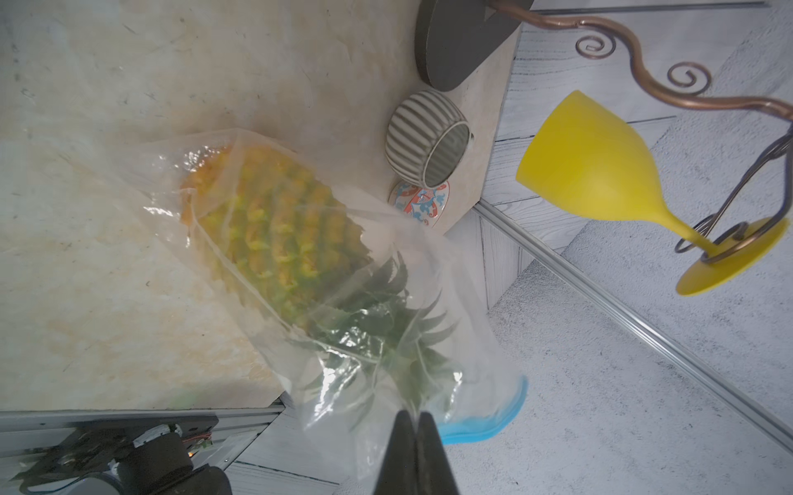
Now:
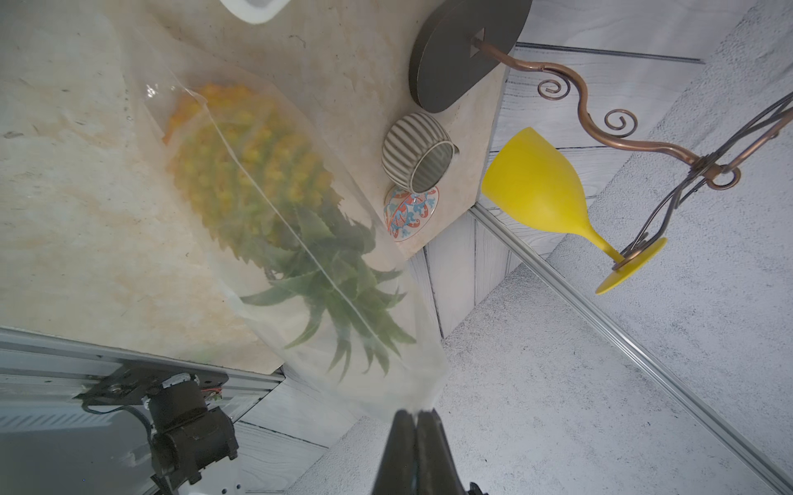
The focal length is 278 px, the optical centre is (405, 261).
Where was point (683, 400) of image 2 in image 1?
[726, 396]
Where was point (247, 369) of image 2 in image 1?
[240, 406]
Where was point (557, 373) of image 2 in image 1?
[585, 377]
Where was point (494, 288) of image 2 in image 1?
[508, 289]
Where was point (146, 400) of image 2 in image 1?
[114, 464]
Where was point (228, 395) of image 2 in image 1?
[220, 437]
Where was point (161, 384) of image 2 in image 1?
[132, 443]
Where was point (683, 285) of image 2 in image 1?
hidden
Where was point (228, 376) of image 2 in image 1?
[218, 418]
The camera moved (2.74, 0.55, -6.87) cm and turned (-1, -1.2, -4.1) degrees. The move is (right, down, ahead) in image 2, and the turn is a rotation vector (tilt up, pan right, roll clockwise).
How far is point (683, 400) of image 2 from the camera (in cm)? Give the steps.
Same point in image 1: (726, 396)
Lens distortion: small, but non-square pixels can throw off triangulation
Depth by eye ≈ 65.8 cm
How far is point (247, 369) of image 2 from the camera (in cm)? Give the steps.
Same point in image 1: (240, 406)
Lens distortion: small, but non-square pixels can throw off triangulation
Depth by eye ≈ 59.4 cm
